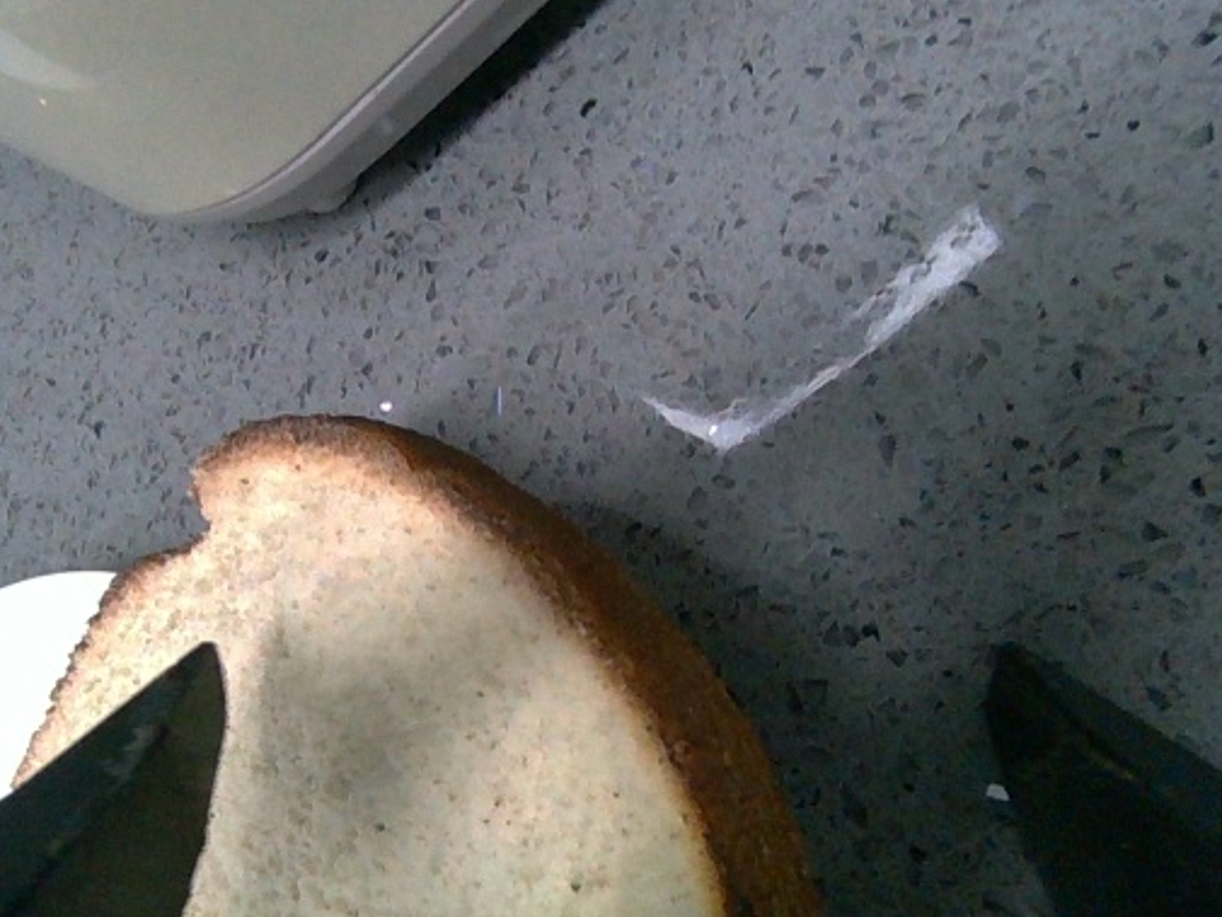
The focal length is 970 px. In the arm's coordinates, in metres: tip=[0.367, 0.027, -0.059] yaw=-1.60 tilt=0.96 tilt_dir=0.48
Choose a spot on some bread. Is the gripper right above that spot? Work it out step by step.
Bread: pixel (502, 806)
Spot straight below the gripper: (587, 672)
Error right in the picture ~ -0.002 m
Error up in the picture ~ -0.013 m
Picture right, in the arm's axes = (cos(yaw), sin(yaw)) = (cos(-1.60), sin(-1.60)) = (-0.029, -1.000)
Picture up, in the arm's axes = (-sin(yaw), cos(yaw)) = (1.000, -0.029)
Move = error right * picture right + error up * picture up = -0.002 * (-0.029, -1.000) + (-0.013) * (1.000, -0.029) = (-0.013, 0.002) m
Target = tip + move = (0.367, 0.027) + (-0.013, 0.002) = (0.354, 0.029) m
Distance to move = sqrt((-0.013)**2 + 0.002**2) = 0.013 m
Lined up (within 0.02 m)? 0.013 < 0.02, so yes
